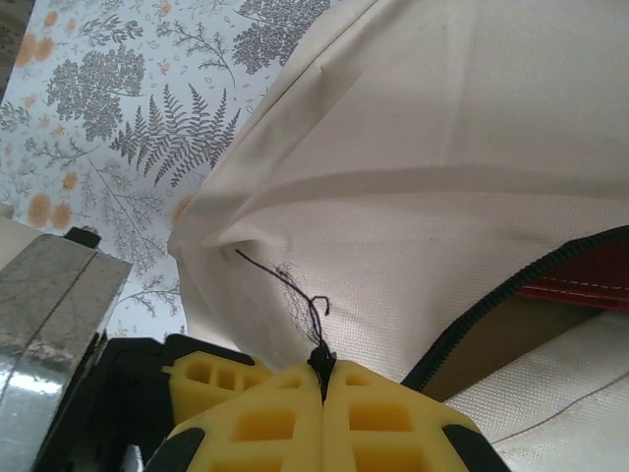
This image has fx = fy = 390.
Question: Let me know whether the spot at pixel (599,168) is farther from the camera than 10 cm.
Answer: Yes.

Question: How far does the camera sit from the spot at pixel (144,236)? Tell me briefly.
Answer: Looks like 35.6 cm.

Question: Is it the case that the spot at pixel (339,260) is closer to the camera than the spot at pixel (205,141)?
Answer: Yes.

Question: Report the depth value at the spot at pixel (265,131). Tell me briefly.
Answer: I'd say 25.4 cm.

